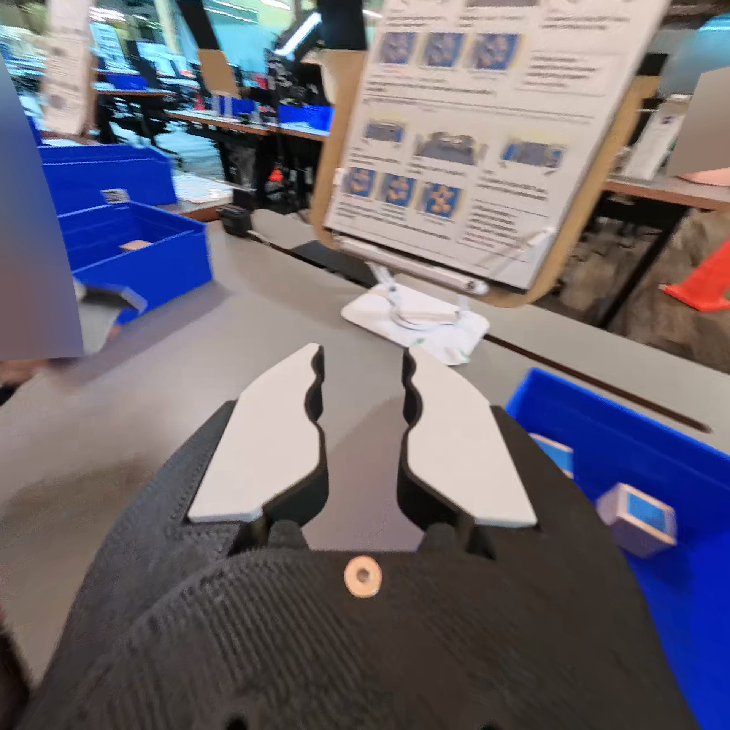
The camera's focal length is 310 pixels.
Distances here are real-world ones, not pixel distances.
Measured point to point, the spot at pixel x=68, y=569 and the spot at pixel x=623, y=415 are 49.5 cm apart.
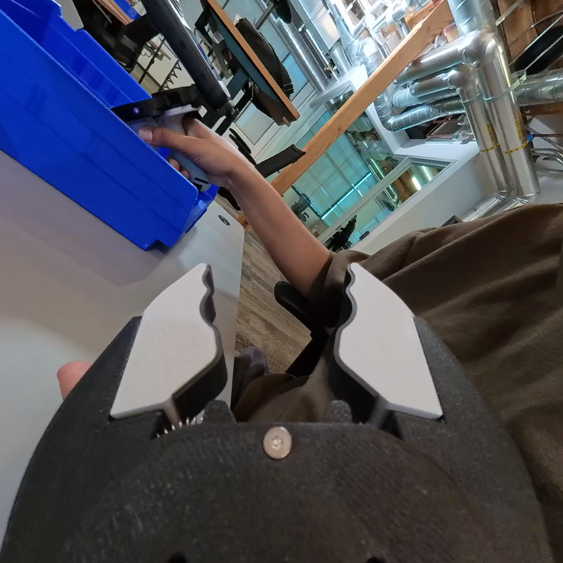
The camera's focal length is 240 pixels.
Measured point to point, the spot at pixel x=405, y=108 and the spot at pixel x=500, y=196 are 194.8 cm apart.
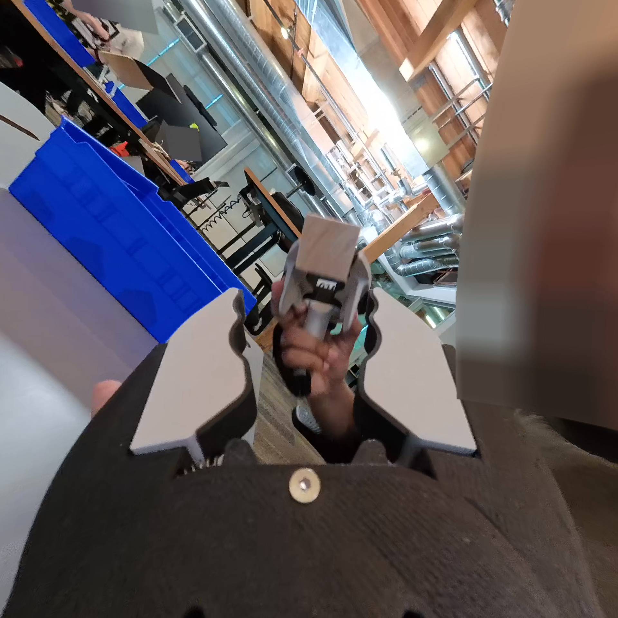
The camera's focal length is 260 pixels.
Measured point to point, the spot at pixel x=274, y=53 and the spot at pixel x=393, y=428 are 675.4 cm apart.
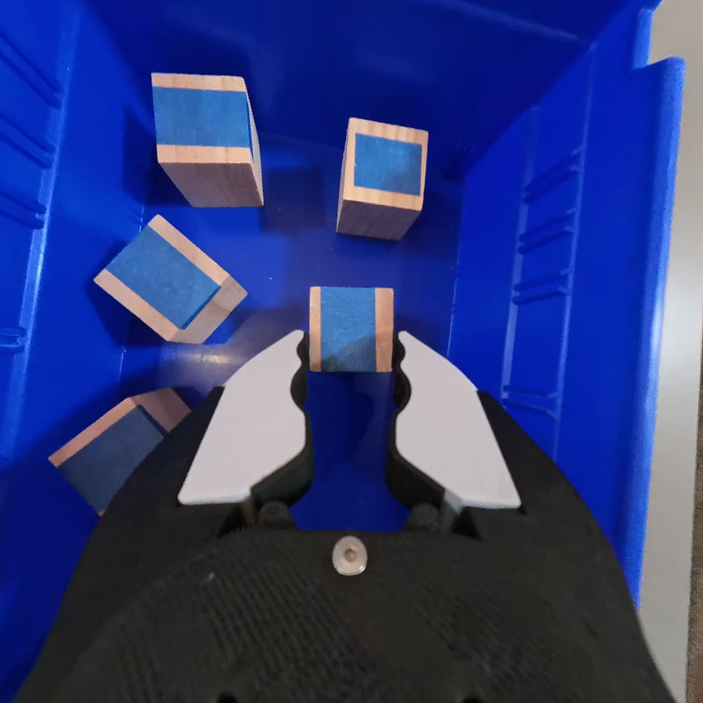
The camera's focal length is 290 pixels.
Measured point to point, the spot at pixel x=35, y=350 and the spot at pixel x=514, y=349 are 19.5 cm apart.
